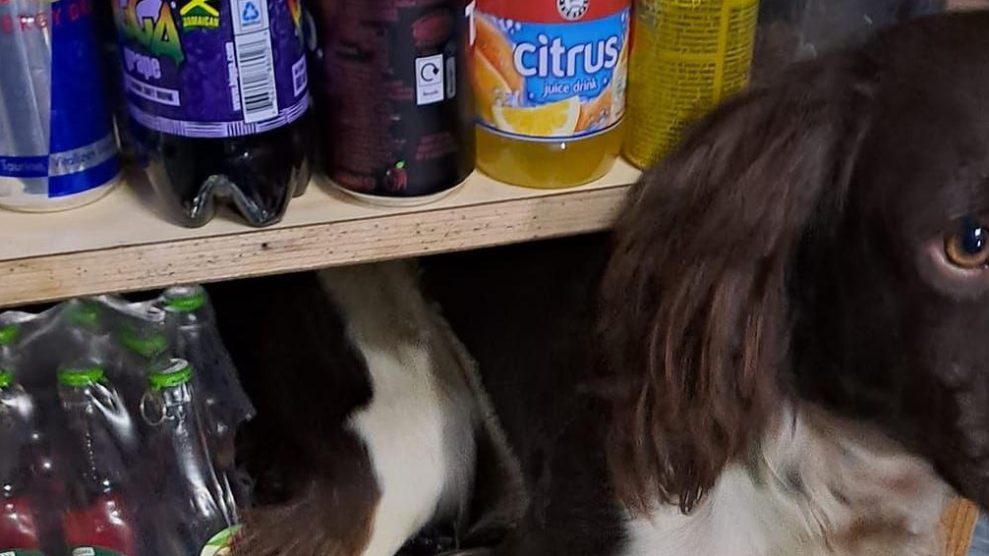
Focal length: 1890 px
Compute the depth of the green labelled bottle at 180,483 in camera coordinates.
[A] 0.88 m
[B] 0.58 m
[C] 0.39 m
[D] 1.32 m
D
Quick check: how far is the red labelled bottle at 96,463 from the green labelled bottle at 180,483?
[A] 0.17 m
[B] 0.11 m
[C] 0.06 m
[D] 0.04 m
C
